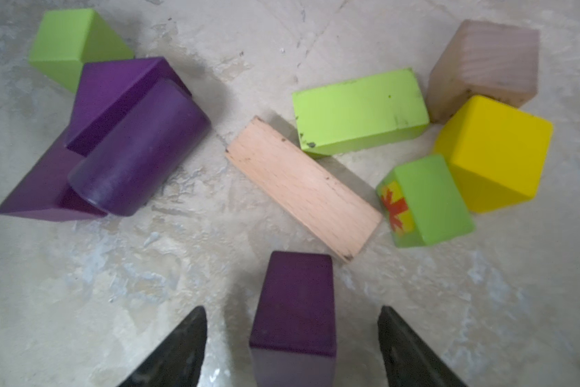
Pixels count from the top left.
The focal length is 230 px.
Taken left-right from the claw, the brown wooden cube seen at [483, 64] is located 3.0 in right.
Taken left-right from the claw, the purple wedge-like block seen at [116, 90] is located 3.2 in left.
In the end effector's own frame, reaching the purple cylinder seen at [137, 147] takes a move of 2.7 in left, 2.3 in up and 1.4 in forward.
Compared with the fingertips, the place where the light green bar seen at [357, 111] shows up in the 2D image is higher.
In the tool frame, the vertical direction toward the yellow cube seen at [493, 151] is up.
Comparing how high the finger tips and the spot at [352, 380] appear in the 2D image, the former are higher.
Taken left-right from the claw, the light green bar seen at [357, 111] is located 1.2 in right.
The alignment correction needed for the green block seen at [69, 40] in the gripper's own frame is 4.5 in left and 3.9 in up.
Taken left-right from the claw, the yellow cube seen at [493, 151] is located 2.9 in right.
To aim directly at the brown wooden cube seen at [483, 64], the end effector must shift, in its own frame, up.
